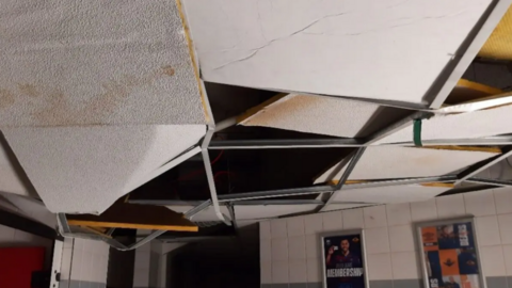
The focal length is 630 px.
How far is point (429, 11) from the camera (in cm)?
237.8
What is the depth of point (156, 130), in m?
2.885
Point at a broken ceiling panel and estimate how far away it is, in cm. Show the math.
Location: (409, 161)
Opposite edges: (315, 180), (498, 153)
Size in the image = √((498 − 315)² + (180 − 153)²) = 185 px
Actual size ≈ 112.0 cm
Depth = focal length × actual size ÷ size in the image = 630 × 112.0 ÷ 185 = 381.4 cm
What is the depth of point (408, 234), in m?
4.796
